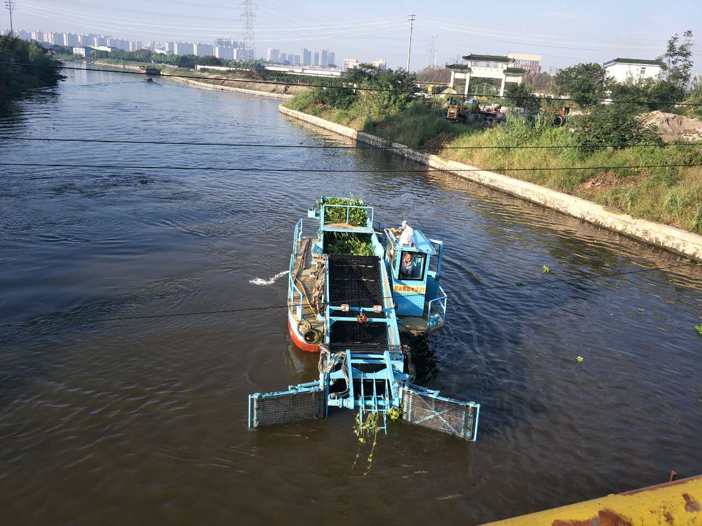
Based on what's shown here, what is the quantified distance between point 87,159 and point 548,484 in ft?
108

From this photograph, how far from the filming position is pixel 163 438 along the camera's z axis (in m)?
9.23

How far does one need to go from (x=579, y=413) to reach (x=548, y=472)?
2.31 metres

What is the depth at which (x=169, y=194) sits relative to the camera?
26.5 m

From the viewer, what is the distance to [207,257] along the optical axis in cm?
1809

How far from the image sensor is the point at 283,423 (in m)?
9.35

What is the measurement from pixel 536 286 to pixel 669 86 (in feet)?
148

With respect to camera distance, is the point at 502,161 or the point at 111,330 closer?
the point at 111,330

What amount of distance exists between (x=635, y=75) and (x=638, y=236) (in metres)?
69.6

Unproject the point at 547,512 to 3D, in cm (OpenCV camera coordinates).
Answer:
(121, 154, 297)

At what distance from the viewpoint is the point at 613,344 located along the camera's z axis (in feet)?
45.3

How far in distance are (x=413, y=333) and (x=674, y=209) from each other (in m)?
18.7

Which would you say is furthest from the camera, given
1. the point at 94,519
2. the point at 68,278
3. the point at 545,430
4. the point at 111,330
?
the point at 68,278

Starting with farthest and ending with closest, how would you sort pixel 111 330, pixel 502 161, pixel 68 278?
pixel 502 161 > pixel 68 278 > pixel 111 330

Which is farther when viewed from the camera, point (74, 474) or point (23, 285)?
point (23, 285)

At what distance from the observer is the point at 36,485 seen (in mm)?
8062

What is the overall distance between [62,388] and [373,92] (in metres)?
52.2

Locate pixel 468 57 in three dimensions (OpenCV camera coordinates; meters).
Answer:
(16.35, -28.75, 67.12)

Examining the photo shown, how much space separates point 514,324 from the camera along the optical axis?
14.7 m

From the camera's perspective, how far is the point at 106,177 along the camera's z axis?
28.2 m

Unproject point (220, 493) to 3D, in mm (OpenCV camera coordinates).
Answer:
(-2202, 3892, 8094)

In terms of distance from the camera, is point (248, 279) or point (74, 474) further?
point (248, 279)

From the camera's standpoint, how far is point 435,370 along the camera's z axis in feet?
40.1
